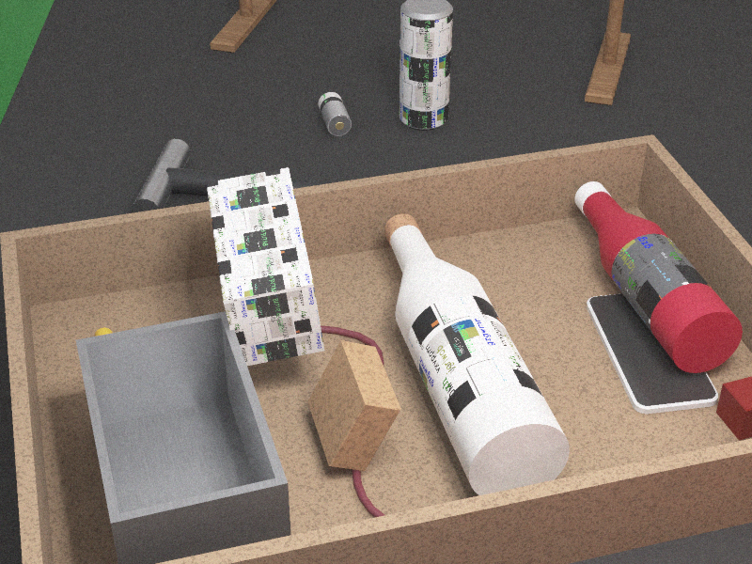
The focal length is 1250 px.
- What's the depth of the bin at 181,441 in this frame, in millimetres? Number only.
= 956
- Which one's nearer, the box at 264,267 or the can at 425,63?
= box
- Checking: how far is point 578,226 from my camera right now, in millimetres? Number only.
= 1188
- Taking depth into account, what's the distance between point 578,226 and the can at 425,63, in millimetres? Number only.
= 240
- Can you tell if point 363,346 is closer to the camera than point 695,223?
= Yes.
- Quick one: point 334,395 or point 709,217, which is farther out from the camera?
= point 709,217
